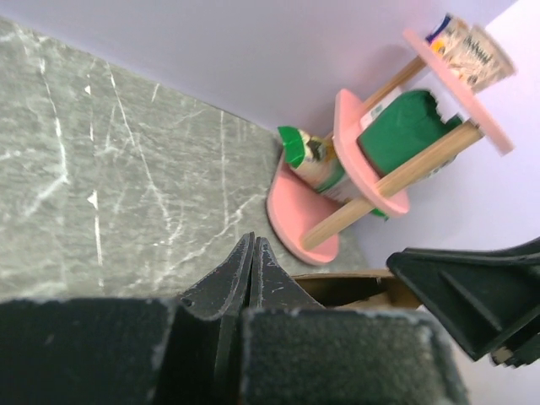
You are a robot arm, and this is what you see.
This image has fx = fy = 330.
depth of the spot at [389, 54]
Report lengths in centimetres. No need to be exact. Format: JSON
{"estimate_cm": 74}
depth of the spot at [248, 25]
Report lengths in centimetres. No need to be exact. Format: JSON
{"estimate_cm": 59}
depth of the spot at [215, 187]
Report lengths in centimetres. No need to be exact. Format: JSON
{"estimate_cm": 56}
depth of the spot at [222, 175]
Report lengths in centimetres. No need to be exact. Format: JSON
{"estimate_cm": 59}
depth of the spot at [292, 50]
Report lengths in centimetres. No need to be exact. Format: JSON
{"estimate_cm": 66}
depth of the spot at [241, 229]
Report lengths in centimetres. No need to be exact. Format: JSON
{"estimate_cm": 54}
